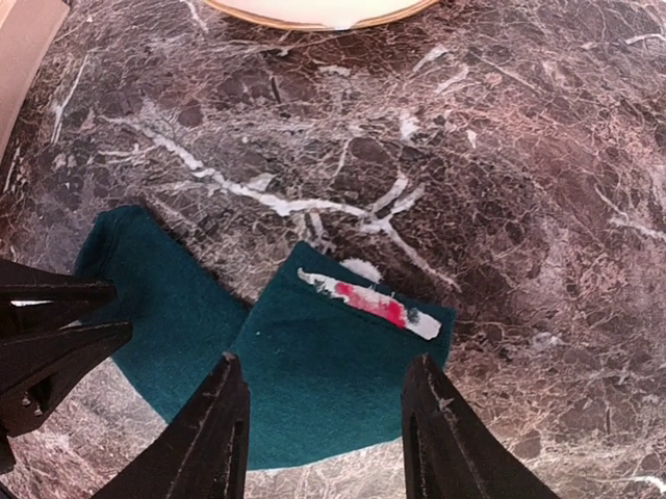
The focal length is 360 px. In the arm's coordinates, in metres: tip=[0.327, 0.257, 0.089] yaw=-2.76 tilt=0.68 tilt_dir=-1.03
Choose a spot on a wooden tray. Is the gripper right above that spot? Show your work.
Wooden tray: at (283, 23)
Where the gripper would land: (347, 335)
Gap right in the picture: about -0.027 m
Gap up in the picture: about 0.138 m
Picture right, in the arm's axes = (cos(yaw), sin(yaw)) = (cos(-2.76), sin(-2.76)) = (-0.928, -0.372)
Picture up, in the arm's axes = (-sin(yaw), cos(yaw)) = (0.372, -0.928)
Move = gap right * picture right + gap up * picture up = -0.027 * (-0.928, -0.372) + 0.138 * (0.372, -0.928) = (0.076, -0.118) m
Goal = tip + move = (0.327, 0.257) + (0.076, -0.118) = (0.403, 0.139) m
Distance to move = sqrt(0.076^2 + (-0.118)^2) = 0.140 m
Lined up (within 0.02 m)? 0.140 >= 0.02, so no
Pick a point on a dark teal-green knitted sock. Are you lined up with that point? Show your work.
Dark teal-green knitted sock: at (325, 363)
Where the gripper would land: (347, 335)
Gap right in the picture: about -0.009 m
Gap up in the picture: about -0.012 m
Picture right, in the arm's axes = (cos(yaw), sin(yaw)) = (cos(-2.76), sin(-2.76)) = (-0.928, -0.372)
Picture up, in the arm's axes = (-sin(yaw), cos(yaw)) = (0.372, -0.928)
Move = gap right * picture right + gap up * picture up = -0.009 * (-0.928, -0.372) + (-0.012) * (0.372, -0.928) = (0.004, 0.014) m
Goal = tip + move = (0.327, 0.257) + (0.004, 0.014) = (0.331, 0.271) m
Distance to move = sqrt(0.004^2 + 0.014^2) = 0.015 m
Lined up (within 0.02 m)? 0.015 < 0.02, so yes
